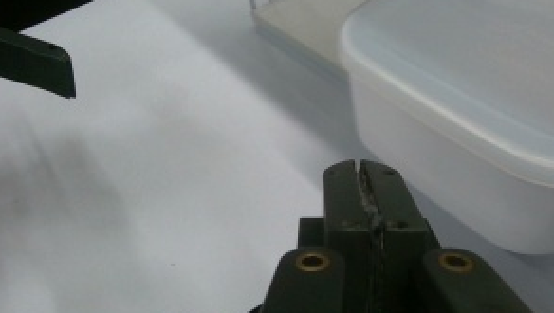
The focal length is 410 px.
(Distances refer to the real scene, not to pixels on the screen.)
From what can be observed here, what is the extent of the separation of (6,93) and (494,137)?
36.3 centimetres

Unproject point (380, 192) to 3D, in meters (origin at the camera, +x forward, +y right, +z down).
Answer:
(0.090, 0.023, 0.008)

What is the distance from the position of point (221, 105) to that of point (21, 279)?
0.493 ft

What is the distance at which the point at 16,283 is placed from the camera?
22.9cm

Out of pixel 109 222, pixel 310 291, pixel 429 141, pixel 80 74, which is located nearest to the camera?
pixel 310 291

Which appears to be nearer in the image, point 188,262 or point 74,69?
point 188,262

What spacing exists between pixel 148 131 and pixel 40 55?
0.092m

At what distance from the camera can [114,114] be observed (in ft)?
1.002

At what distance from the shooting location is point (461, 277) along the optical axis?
6.3cm

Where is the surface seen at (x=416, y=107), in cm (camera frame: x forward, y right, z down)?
(14.1, 4.9, -1.7)

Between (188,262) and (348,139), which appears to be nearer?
(188,262)

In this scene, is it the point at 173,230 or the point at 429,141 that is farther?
the point at 173,230

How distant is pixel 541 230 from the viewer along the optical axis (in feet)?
0.489

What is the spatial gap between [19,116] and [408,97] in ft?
0.978

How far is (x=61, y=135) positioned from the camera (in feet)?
0.994

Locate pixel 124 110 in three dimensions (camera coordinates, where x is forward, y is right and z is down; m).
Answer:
(0.306, -0.106, -0.032)

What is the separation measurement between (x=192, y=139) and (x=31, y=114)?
14.0 cm

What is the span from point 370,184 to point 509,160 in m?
0.053

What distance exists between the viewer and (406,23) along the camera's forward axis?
169mm

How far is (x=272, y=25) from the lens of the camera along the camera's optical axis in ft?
1.026

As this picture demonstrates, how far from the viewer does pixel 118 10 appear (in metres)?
0.410

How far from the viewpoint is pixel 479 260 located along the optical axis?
0.221 feet

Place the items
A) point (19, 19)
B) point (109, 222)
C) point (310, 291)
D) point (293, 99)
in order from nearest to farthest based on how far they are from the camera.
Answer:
point (310, 291) < point (109, 222) < point (293, 99) < point (19, 19)
